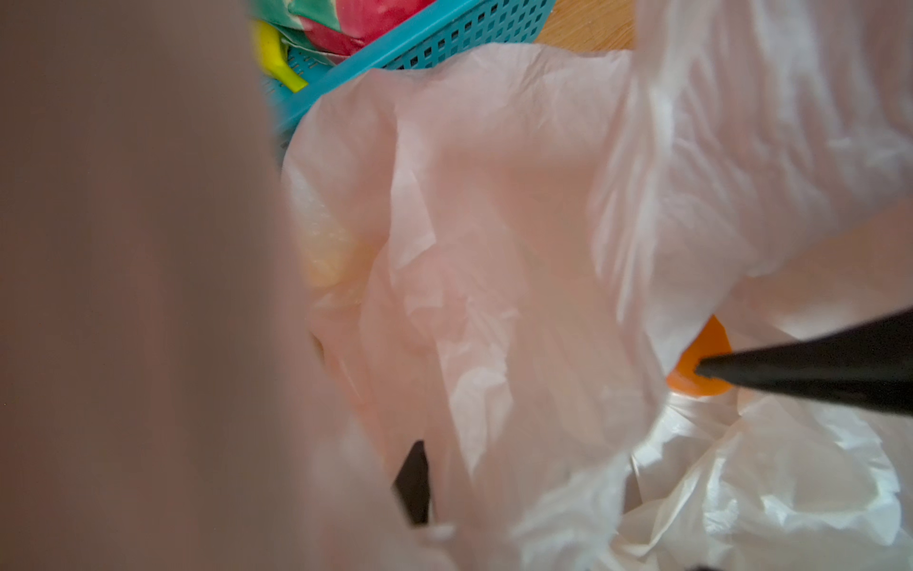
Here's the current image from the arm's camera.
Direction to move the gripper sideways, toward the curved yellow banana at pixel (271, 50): left.
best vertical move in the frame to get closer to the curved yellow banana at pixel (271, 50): up
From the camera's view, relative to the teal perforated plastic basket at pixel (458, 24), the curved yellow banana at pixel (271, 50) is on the left.
